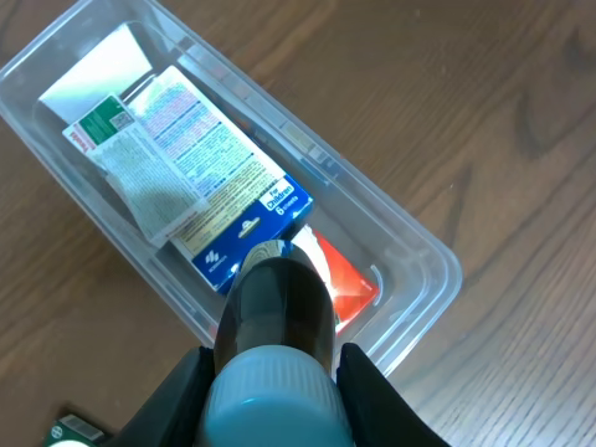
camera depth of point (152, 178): 28.2 centimeters.
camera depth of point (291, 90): 36.1 centimeters.
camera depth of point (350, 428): 7.1 centimeters.
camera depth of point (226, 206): 30.4 centimeters.
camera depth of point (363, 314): 31.2 centimeters.
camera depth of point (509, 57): 36.4 centimeters.
